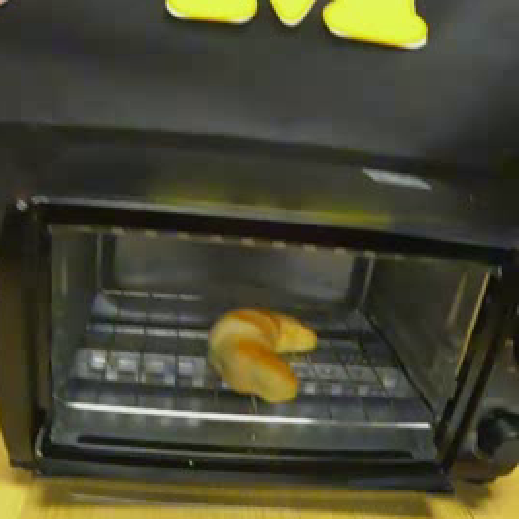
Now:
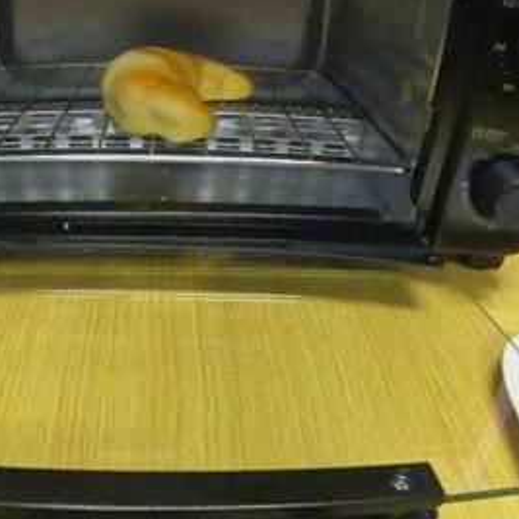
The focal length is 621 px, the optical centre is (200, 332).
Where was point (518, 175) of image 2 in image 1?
[513, 429]
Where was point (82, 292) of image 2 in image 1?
[201, 508]
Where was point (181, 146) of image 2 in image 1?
[274, 406]
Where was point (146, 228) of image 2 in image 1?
[247, 467]
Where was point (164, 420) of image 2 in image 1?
out of view
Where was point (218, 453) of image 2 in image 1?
out of view
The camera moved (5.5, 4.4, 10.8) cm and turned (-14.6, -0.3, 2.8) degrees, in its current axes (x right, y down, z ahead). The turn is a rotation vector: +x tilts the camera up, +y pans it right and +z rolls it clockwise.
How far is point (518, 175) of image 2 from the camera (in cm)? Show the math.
Same point in image 1: (513, 429)
Lens distortion: too large to triangulate
Depth ~ 22.4 cm
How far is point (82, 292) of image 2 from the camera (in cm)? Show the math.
Same point in image 1: (201, 508)
Lens distortion: too large to triangulate
Depth ~ 25.6 cm
